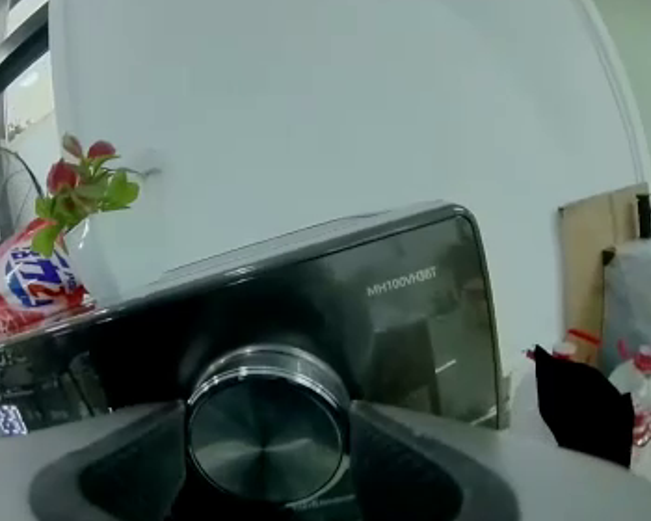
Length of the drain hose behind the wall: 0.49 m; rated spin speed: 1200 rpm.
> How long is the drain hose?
The drain hose is given as 0.49 m long.
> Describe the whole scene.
A gripper reaches toward a round knob on the glossy black control panel of what looks like a washing machine, set against a pale wall. On the left are red flowers with green leaves and a red, white and blue package. On the right are a tan board, a pointed black shape and some bottles with red details.
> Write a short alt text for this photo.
Gripper at a washing machine's control knob
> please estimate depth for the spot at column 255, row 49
778 mm
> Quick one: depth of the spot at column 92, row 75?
747 mm
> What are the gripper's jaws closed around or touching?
The jaws are on either side of a round, dark knob with a shiny rim and appear to be gripping it.
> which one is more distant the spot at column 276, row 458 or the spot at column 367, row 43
The spot at column 367, row 43
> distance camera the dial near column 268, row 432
87 mm
